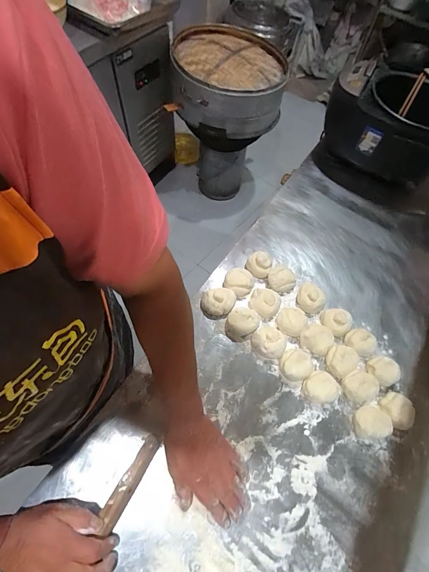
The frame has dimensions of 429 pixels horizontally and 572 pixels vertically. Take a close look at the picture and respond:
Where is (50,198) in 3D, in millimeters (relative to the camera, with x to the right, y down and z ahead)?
(-96, -51, 180)

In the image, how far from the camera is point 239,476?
1.321 feet

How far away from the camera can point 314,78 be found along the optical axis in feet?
7.673

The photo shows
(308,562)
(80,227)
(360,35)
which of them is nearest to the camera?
(80,227)

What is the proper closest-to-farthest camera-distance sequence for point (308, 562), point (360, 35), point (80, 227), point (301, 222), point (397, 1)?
point (80, 227)
point (308, 562)
point (301, 222)
point (397, 1)
point (360, 35)

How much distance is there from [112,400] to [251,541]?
294mm

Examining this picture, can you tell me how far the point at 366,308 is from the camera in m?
0.560

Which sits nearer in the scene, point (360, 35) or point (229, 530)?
point (229, 530)

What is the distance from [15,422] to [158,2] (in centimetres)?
119.3

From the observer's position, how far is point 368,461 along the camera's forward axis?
434mm

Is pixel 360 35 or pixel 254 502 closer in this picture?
pixel 254 502

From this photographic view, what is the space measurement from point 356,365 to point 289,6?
2075 mm

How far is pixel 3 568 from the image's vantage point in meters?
0.339

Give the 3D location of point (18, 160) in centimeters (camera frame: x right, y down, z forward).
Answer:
(-9.7, -6.2, 15.4)

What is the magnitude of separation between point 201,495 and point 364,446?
0.275 m

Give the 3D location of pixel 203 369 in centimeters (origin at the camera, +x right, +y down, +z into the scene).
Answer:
(-1.6, 15.1, 50.0)

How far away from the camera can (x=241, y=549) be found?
1.251ft

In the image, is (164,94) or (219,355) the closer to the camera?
(219,355)

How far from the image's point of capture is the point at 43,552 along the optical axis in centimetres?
33.8

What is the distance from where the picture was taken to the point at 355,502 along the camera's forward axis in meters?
0.408

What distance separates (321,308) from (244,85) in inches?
37.10

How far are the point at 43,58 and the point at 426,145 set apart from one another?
2.339 ft

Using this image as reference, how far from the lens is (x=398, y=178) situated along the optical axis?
68.6cm
